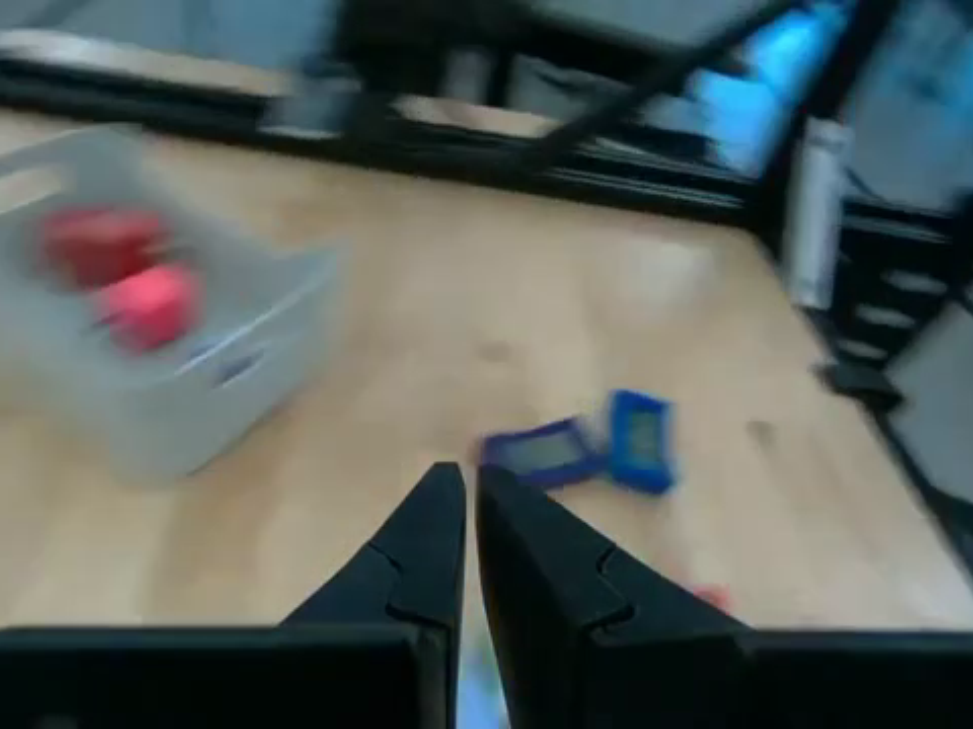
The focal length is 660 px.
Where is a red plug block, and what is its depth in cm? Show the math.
Location: (151, 300)
Edge pixels: (139, 274), (169, 341)
Span in the image = sqrt((169 - 139)^2 + (341 - 274)^2) = 73 px
Physical span ≈ 4.3 cm
Depth = focal length * physical span / span in the image = 660 * 4.3 / 73 = 38.9 cm
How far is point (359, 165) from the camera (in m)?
0.601
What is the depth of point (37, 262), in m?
0.395
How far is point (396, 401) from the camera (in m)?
0.394
